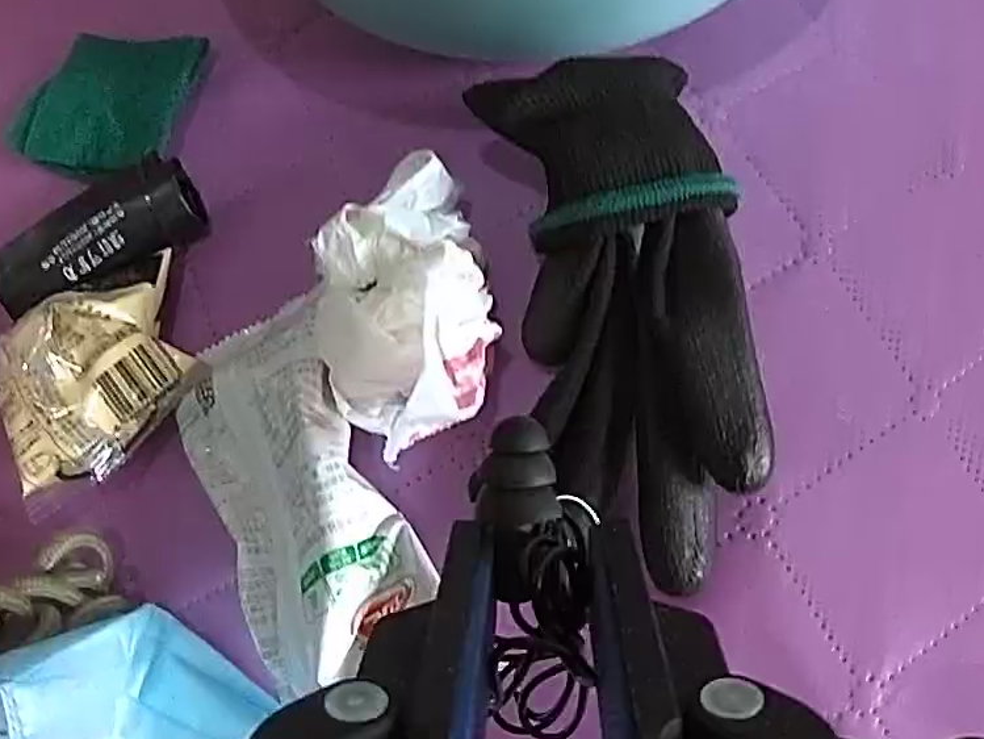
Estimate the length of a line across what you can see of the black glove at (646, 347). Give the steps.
Physical size ≈ 14.3 cm
Opposite edges: (581, 58), (700, 584)
Size in the image = √((700 - 581)² + (584 - 58)²) = 539 px
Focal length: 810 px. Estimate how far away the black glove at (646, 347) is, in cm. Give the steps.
Distance = focal length · physical size / size in the image = 810 · 14.3 / 539 = 21.5 cm
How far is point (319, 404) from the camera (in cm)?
20.5
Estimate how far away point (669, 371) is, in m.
0.20
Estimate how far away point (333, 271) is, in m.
0.21
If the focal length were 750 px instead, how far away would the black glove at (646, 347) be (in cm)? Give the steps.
Distance = focal length · physical size / size in the image = 750 · 14.3 / 539 = 19.9 cm
